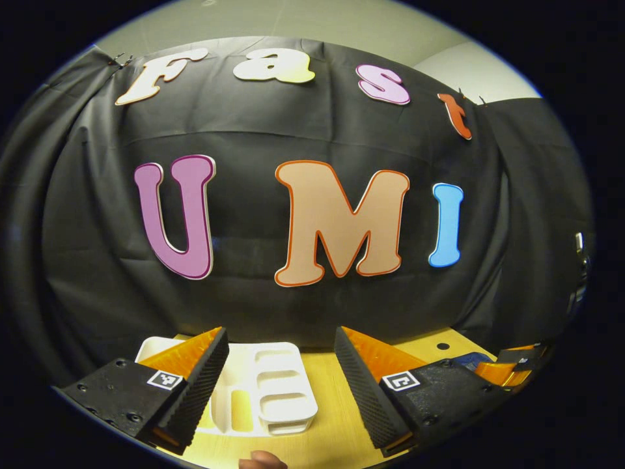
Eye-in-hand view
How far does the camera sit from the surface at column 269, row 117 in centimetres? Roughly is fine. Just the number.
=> 41
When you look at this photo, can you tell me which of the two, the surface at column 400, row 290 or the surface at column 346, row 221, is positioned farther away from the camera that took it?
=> surface at column 400, row 290
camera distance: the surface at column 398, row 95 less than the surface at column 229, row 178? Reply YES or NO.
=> NO
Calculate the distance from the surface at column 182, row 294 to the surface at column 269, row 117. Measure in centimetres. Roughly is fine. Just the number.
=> 54
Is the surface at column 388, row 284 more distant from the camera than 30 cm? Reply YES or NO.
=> YES
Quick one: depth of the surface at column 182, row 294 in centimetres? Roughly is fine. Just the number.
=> 44
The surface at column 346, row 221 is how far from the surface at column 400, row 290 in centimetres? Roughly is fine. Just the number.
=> 29
